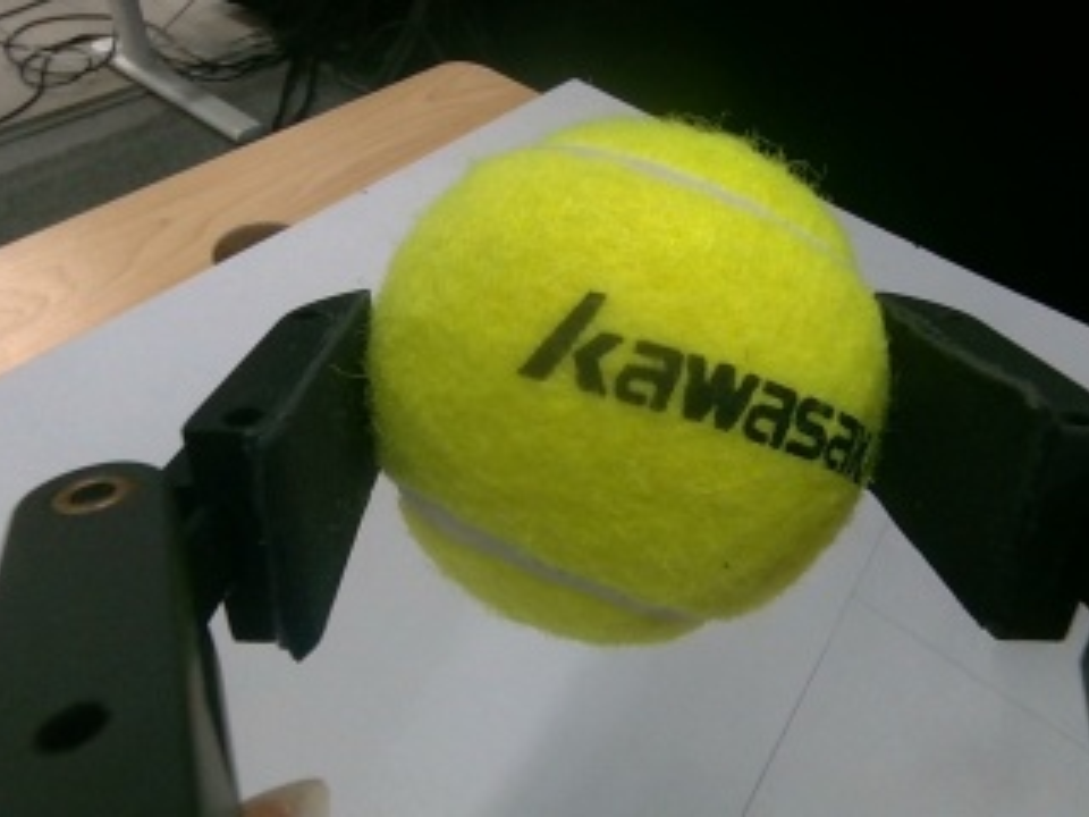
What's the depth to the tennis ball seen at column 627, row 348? About 0.063 m.
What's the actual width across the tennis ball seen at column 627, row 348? About 0.054 m.
